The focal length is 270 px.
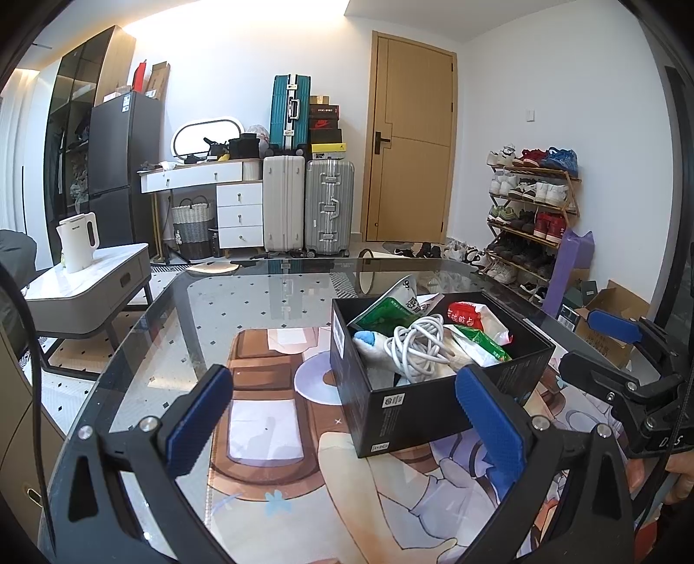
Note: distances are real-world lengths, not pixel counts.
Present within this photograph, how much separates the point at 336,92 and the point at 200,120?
3.946 feet

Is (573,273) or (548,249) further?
(548,249)

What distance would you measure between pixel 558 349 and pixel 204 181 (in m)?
2.02

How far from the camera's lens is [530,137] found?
1.35m

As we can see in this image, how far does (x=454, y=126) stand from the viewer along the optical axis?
7.067 feet

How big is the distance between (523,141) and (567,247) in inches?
38.45

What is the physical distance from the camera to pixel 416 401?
14.6cm

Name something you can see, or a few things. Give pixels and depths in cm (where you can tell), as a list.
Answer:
- cardboard box (627,302)
- red-and-white packet (471,315): 22.2 cm
- shoe rack (534,208)
- black box (417,408): 14.9 cm
- kettle (78,247)
- coiled white cable (419,343)

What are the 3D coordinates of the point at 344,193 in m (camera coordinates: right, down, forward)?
(-0.008, -0.672, 1.808)

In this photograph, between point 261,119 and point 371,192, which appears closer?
point 261,119

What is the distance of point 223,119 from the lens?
5.593 feet

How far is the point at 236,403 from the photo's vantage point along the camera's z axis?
0.665 ft

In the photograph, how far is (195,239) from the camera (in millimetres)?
1785

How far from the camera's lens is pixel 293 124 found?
1588 mm

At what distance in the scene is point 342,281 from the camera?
19.60 inches

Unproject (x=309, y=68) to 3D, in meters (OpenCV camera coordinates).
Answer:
(-0.310, -1.898, 1.707)

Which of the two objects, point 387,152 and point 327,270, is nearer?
point 327,270

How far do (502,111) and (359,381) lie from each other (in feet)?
7.90
